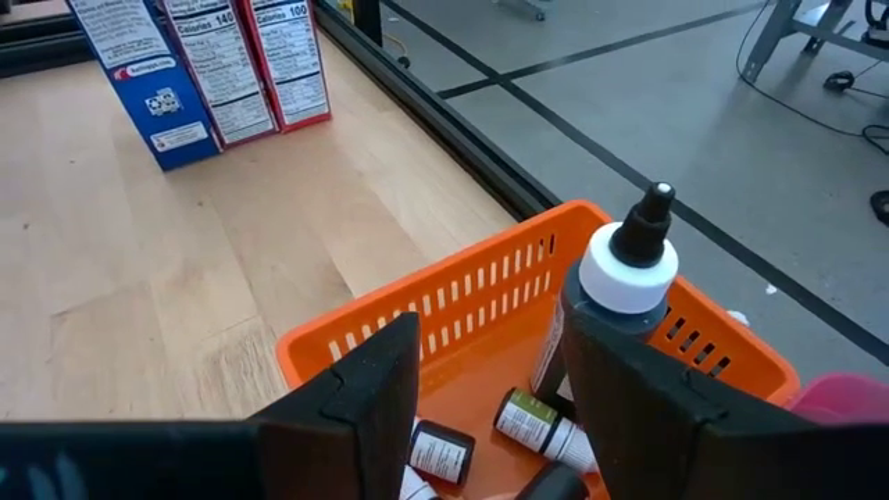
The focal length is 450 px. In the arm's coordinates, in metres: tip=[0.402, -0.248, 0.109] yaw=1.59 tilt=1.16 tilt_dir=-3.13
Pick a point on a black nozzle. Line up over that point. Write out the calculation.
Black nozzle: at (643, 231)
Where the gripper would land: (471, 466)
Offset right in the image: about 0.045 m
Offset up in the image: about 0.028 m
Image right, in the arm's axes = (cos(yaw), sin(yaw)) = (cos(1.59), sin(1.59)) = (-0.019, 1.000)
Image up, in the arm's axes = (-sin(yaw), cos(yaw)) = (-1.000, -0.019)
Move = offset right * image right + offset up * image up = 0.045 * (-0.019, 1.000) + 0.028 * (-1.000, -0.019) = (-0.029, 0.044) m
Goal = tip + move = (0.402, -0.248) + (-0.029, 0.044) = (0.373, -0.204) m
Distance to move = sqrt((-0.029)^2 + 0.044^2) = 0.053 m
Lined up already (within 0.02 m)? 0.053 >= 0.02, so no
